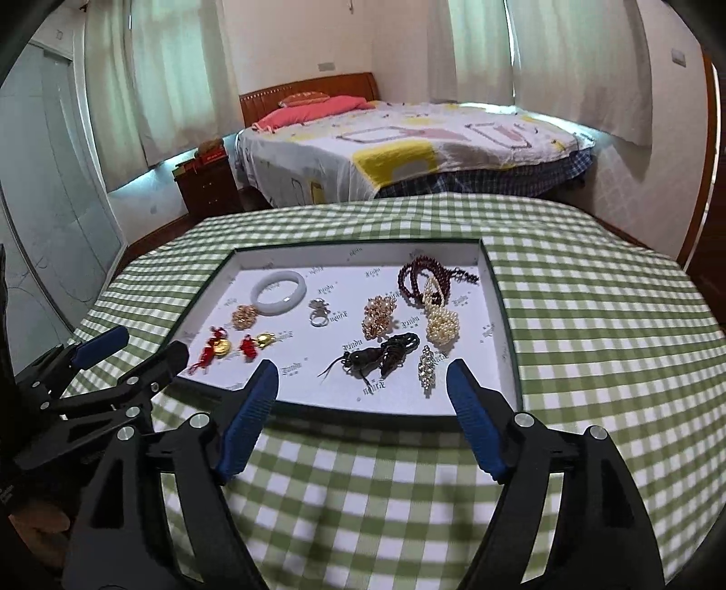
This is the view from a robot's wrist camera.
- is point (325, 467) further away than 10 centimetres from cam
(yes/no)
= Yes
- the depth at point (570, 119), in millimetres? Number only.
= 970
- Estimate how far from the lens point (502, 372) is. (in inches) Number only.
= 7.9
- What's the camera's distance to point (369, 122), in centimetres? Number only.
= 103.3
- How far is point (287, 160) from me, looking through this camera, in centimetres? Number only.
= 90.7
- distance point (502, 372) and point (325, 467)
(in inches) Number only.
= 6.1
